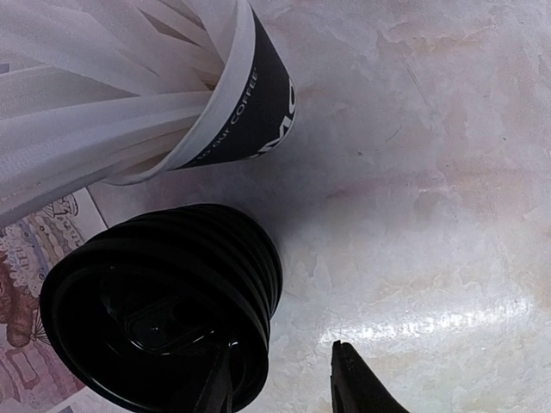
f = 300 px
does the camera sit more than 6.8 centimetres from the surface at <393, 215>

yep

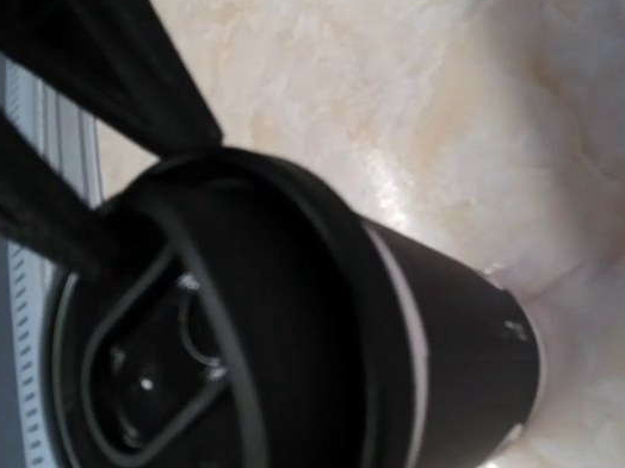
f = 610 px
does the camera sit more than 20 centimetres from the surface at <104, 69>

nope

